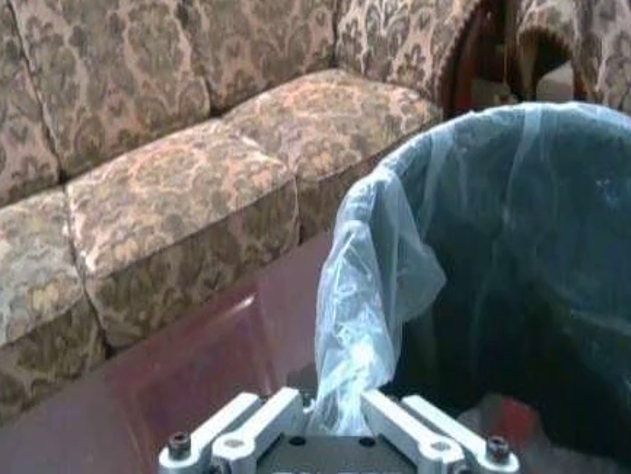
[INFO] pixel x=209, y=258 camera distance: 117.4 cm
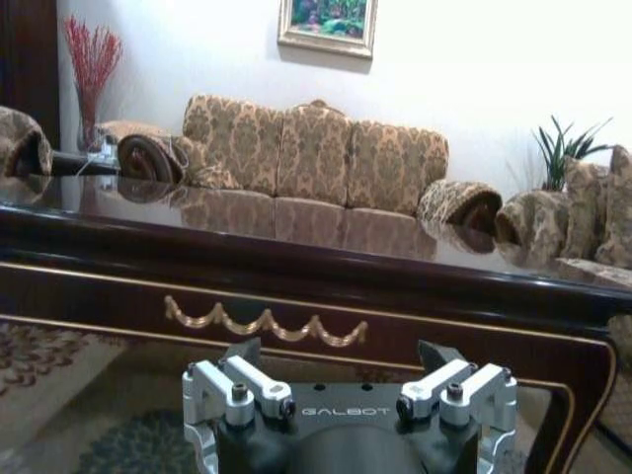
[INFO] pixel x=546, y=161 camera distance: 260.0 cm
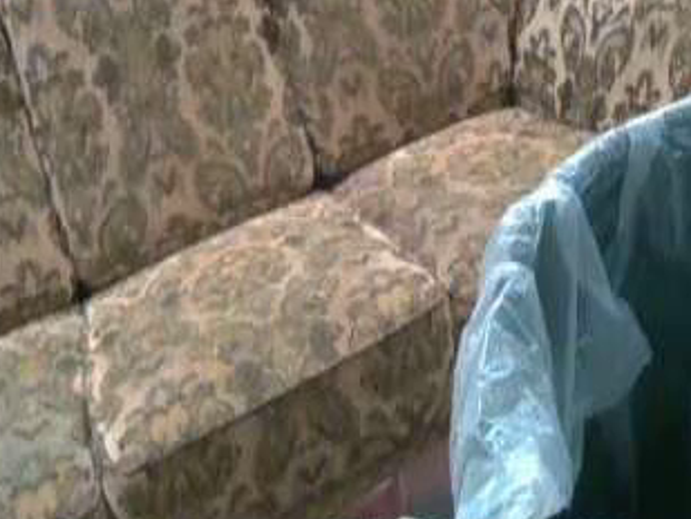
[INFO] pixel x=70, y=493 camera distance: 105.5 cm
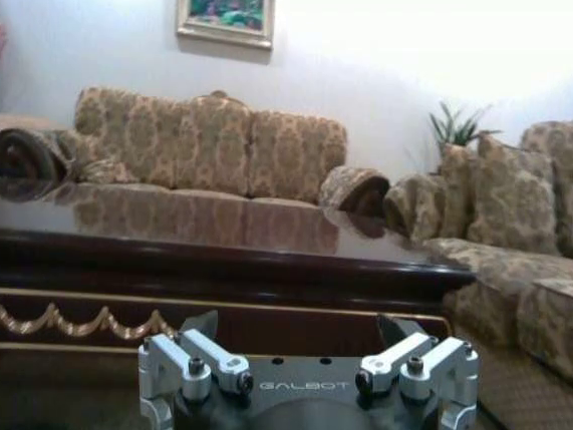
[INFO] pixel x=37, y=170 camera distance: 176.1 cm
